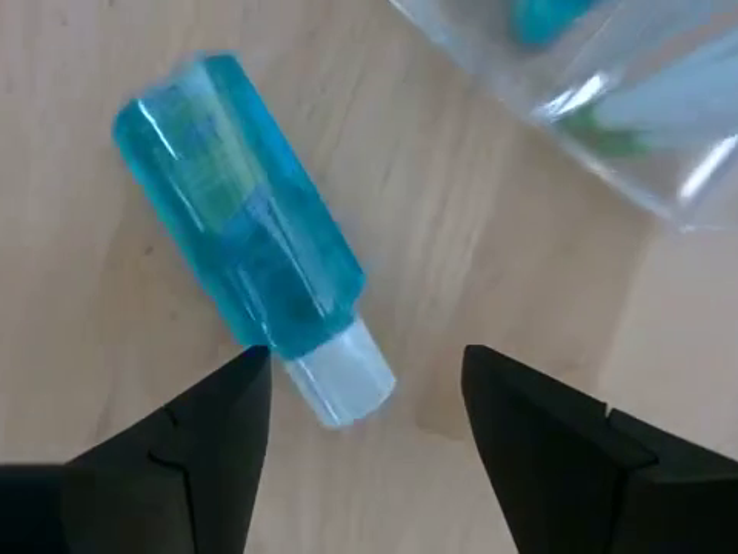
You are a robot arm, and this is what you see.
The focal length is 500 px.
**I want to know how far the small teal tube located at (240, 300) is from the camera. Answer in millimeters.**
120 millimeters from the camera.

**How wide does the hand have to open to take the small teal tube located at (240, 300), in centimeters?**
Roughly 3.6 centimeters.

